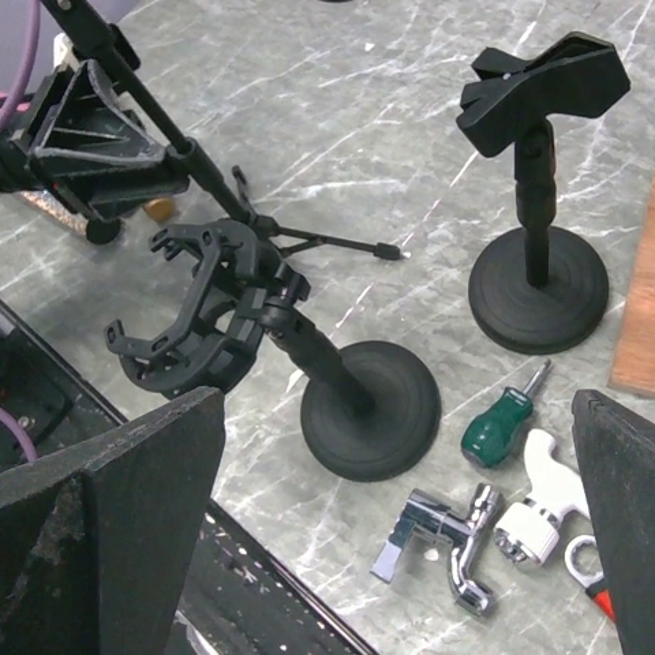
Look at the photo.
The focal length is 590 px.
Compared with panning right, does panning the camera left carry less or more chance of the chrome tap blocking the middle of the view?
less
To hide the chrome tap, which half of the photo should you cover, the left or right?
right
